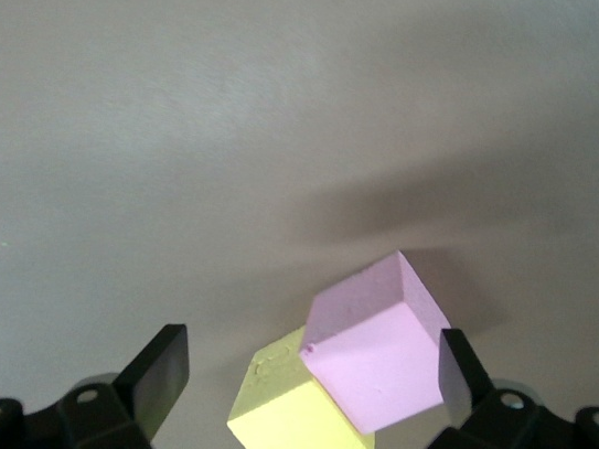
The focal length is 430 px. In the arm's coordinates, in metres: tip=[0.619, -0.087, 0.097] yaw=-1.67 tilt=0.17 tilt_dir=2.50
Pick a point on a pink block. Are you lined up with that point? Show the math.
Pink block: at (375, 324)
Spot straight below the gripper: (338, 251)
Error right in the picture ≈ 0.022 m
Error up in the picture ≈ -0.014 m
Picture right, in the arm's axes = (cos(yaw), sin(yaw)) = (cos(-1.67), sin(-1.67)) = (-0.099, -0.995)
Picture up, in the arm's axes = (-sin(yaw), cos(yaw)) = (0.995, -0.099)
Move = error right × picture right + error up × picture up = 0.022 × (-0.099, -0.995) + (-0.014) × (0.995, -0.099) = (-0.016, -0.021) m
New position = tip + move = (0.619, -0.087) + (-0.016, -0.021) = (0.603, -0.108) m
Distance to move = √((-0.016)² + (-0.021)²) = 0.026 m
Lined up (within 0.02 m)? 0.026 ≥ 0.02, so no
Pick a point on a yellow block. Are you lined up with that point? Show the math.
Yellow block: at (282, 409)
Spot straight below the gripper: (338, 251)
Error right in the picture ≈ -0.026 m
Error up in the picture ≈ -0.065 m
Picture right, in the arm's axes = (cos(yaw), sin(yaw)) = (cos(-1.67), sin(-1.67)) = (-0.099, -0.995)
Picture up, in the arm's axes = (-sin(yaw), cos(yaw)) = (0.995, -0.099)
Move = error right × picture right + error up × picture up = -0.026 × (-0.099, -0.995) + (-0.065) × (0.995, -0.099) = (-0.062, 0.032) m
New position = tip + move = (0.619, -0.087) + (-0.062, 0.032) = (0.557, -0.055) m
Distance to move = √((-0.062)² + 0.032²) = 0.070 m
Lined up (within 0.02 m)? 0.070 ≥ 0.02, so no
